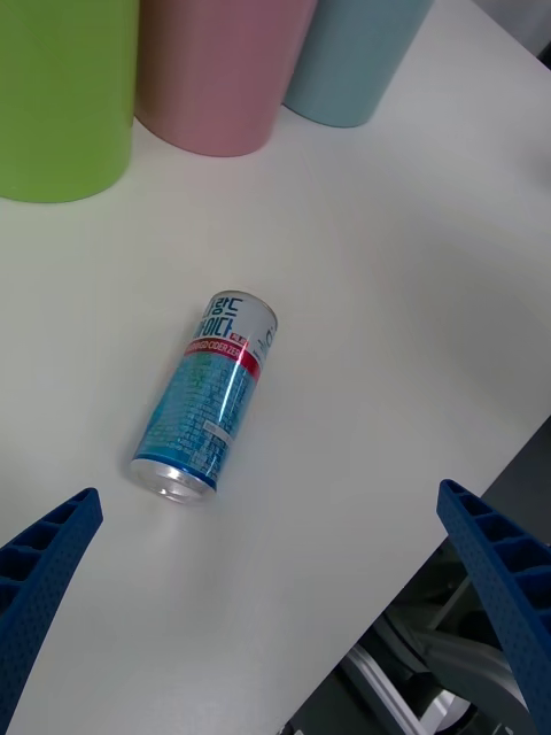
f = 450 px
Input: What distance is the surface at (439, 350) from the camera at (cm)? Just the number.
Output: 38.9
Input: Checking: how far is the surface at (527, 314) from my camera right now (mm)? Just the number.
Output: 447
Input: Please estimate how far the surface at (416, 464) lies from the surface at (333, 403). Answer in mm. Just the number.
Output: 75
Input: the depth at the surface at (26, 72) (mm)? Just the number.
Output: 264
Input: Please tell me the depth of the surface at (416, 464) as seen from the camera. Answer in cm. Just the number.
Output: 32.9
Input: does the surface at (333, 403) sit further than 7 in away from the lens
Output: Yes.
